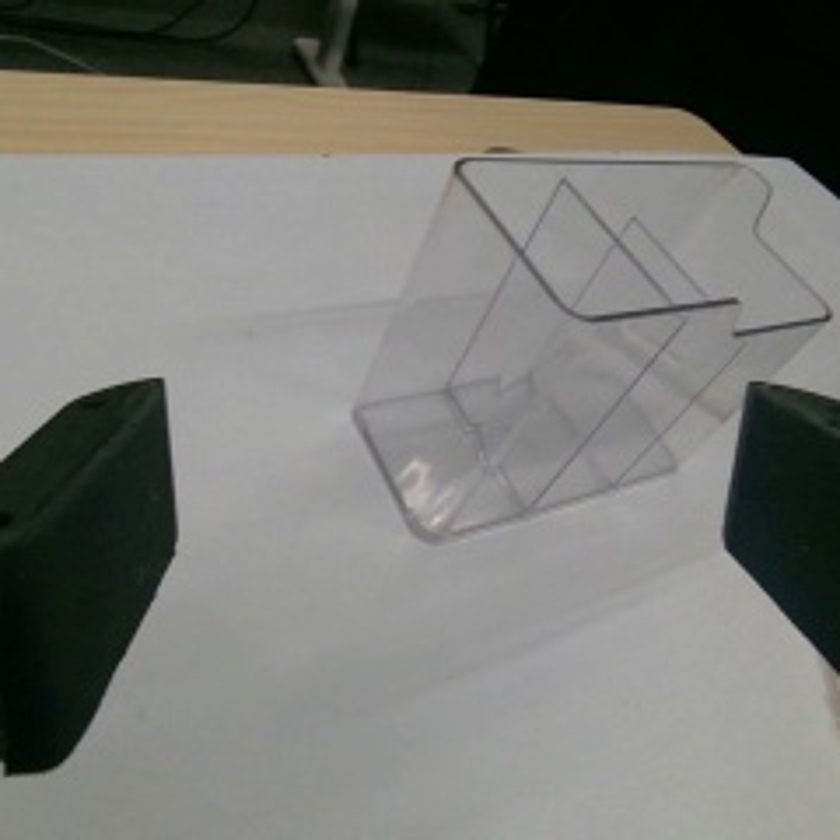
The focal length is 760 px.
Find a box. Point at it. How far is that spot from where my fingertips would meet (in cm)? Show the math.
Where the fingertips would meet: at (470, 433), depth ≈ 11.2 cm
Box: at (572, 351), depth ≈ 17.9 cm
Forward = object depth - fingertip depth = 17.9 - 11.2 = 6.7 cm
Right of the fingertips ≈ 3.0 cm
Down from the fingertips ≈ -1.8 cm
Straight-line distance = √(forward² + right² + down²) = √(6.7² + 3.0² + (-1.8)²) = 7.6 cm
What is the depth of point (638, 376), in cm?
20.8
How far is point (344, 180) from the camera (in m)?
0.36
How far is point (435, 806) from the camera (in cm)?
19.2
